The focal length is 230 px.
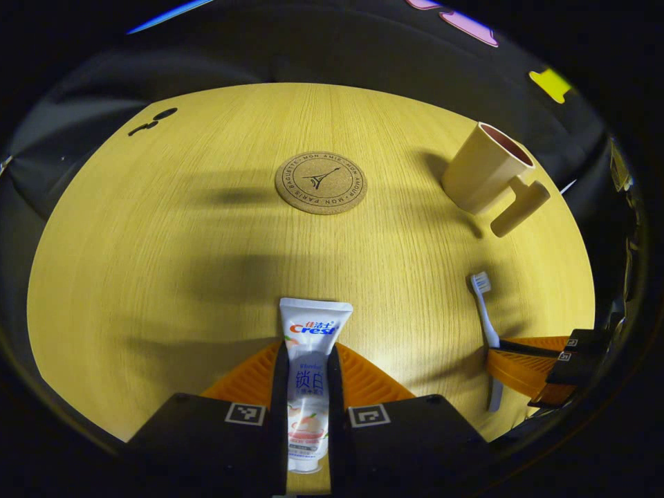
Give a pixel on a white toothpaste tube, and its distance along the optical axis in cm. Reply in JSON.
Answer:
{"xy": [309, 360], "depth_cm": 11.8}

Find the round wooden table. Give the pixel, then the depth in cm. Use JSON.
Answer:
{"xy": [180, 263], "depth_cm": 14.7}

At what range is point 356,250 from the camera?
178 millimetres

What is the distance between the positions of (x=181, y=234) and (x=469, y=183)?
0.28m

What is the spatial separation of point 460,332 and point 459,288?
4.6 centimetres

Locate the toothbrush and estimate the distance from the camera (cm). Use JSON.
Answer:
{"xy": [485, 308], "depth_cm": 17.4}

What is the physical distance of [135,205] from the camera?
0.529 ft

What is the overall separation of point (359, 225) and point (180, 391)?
21.5 cm

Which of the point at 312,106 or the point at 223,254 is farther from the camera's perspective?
the point at 312,106

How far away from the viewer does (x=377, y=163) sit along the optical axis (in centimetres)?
23.5

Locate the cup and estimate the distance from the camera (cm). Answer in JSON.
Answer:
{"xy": [487, 176], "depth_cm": 16.8}

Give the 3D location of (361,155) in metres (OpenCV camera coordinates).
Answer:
(0.036, -0.124, 0.238)

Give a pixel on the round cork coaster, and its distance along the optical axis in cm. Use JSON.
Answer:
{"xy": [320, 182], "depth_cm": 20.4}

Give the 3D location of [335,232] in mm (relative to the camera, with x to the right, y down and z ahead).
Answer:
(3, -16, 183)

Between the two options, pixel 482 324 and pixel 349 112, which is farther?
pixel 349 112

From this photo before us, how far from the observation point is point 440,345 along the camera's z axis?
154 millimetres

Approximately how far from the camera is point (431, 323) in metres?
0.16

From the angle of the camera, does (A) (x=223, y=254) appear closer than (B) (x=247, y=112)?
Yes

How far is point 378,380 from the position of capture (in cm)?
9.3

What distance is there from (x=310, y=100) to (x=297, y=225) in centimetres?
29.2

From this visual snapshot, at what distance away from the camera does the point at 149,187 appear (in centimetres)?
17.4

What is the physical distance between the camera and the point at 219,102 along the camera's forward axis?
27.4 cm
